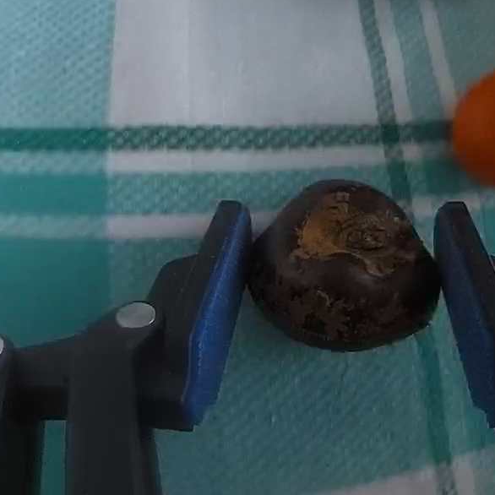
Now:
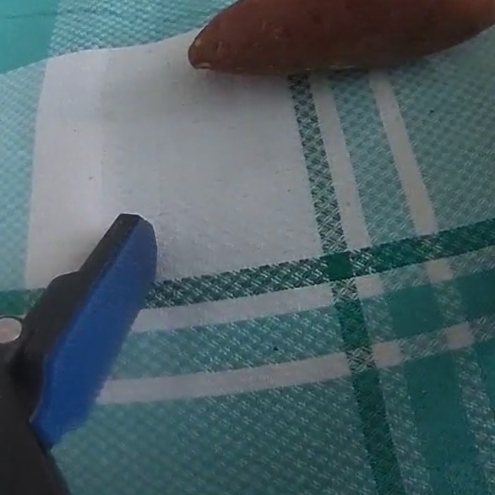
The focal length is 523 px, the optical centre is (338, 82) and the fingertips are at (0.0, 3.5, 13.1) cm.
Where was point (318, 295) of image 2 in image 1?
[374, 154]
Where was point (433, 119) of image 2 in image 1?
[461, 33]
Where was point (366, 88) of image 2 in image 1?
out of view
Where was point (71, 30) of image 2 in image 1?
out of view
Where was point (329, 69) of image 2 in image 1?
out of view
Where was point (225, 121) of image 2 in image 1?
out of view
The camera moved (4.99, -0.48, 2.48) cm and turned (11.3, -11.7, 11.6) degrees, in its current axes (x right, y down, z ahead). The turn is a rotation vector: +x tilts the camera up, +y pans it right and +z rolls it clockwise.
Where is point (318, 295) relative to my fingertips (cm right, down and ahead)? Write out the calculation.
Same point in image 1: (374, 154)
Lens distortion: noticeable, but triangulation still works here
Without the rotation = (374, 154) rotated by (-11.3, 11.7, -11.6) degrees = (515, 247)
Shift in x = 515 - 318 = 197 px
Pixels from centre = 515 - 338 = 177 px
Depth = (focal length * move right - pixels from centre * move ahead) / shift = (523 * 4.99 - 177 * 2.48) / 197 = (2609.77 - 438.96) / 197 = 2170.81 / 197 = 11.0 cm
Right of the camera: about -0.4 cm
Down from the camera: about 4.8 cm
From the fingertips = (right, down, depth) - fingertips = (-0.4, 4.8, 11.0) - (0.0, 3.5, 13.1) = (-0.4, 1.3, -2.1) cm
Would closing now pinch that exact spot? yes
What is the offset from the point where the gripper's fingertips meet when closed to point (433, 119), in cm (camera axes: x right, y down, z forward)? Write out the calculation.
Same point in image 1: (461, 33)
Lens distortion: small
Without the rotation = (461, 33) rotated by (-11.3, 11.7, -11.6) degrees = (577, 100)
Shift in x = 577 - 433 = 144 px
Pixels from centre = 577 - 338 = 239 px
Depth = (focal length * move right - pixels from centre * move ahead) / shift = (523 * 4.99 - 239 * 2.48) / 144 = (2609.77 - 592.72) / 144 = 2017.05 / 144 = 14.0 cm
Right of the camera = (x - centre x) * depth / focal length = (433 - 338) * 14.0 / 523 = 2.5 cm
Down from the camera = (y - centre y) * depth / focal length = (119 - 82) * 14.0 / 523 = 1.0 cm
From the fingertips = (right, down, depth) - fingertips = (2.5, 1.0, 14.0) - (0.0, 3.5, 13.1) = (2.5, -2.5, 0.9) cm
Would closing now pinch that exact spot? no
